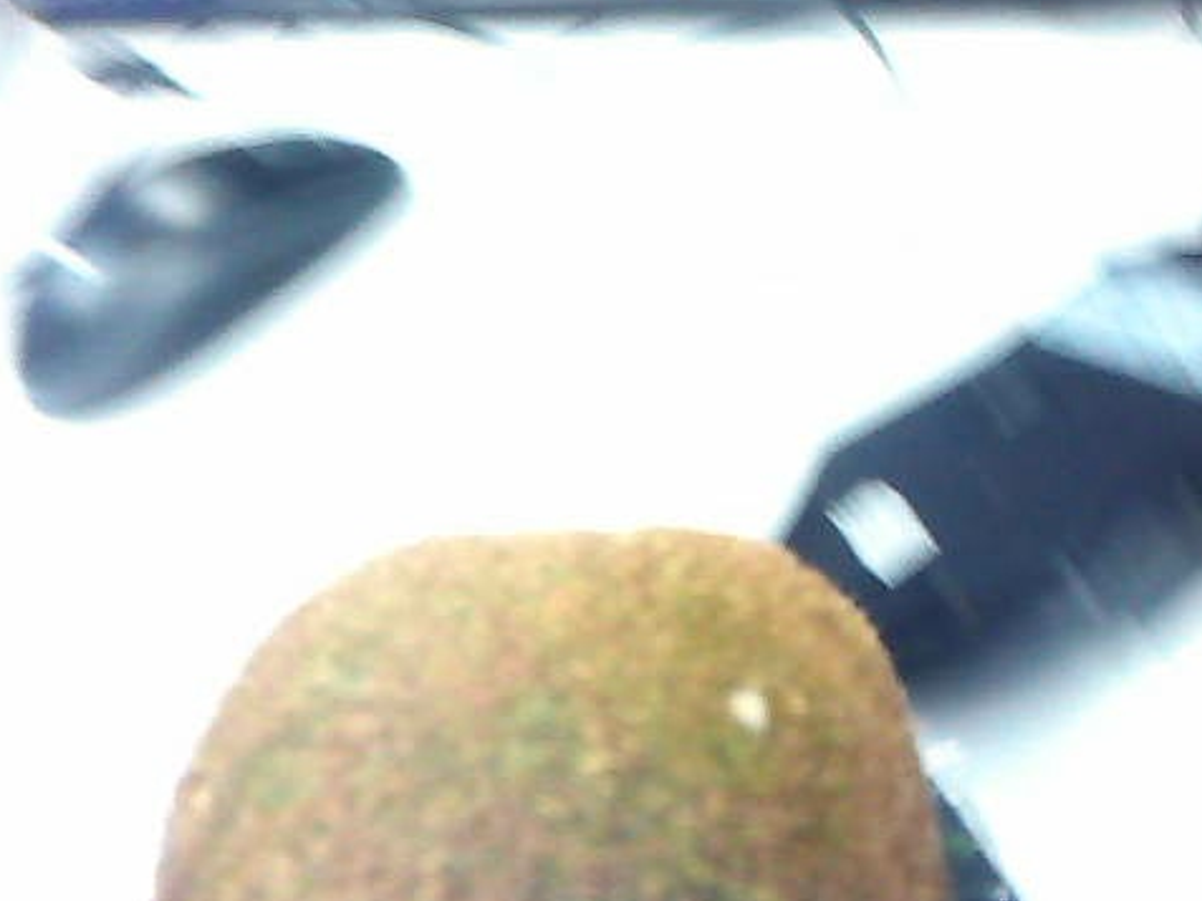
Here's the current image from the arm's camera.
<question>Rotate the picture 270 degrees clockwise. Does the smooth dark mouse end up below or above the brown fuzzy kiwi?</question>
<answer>Below</answer>
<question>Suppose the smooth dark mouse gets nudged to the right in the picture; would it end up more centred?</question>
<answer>Yes</answer>
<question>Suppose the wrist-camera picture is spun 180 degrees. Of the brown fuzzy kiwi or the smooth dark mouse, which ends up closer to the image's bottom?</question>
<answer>The smooth dark mouse</answer>
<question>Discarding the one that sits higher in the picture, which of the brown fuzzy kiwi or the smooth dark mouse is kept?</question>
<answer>The brown fuzzy kiwi</answer>
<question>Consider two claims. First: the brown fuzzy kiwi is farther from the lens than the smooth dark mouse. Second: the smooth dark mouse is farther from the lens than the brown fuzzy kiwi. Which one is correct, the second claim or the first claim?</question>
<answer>The second claim</answer>
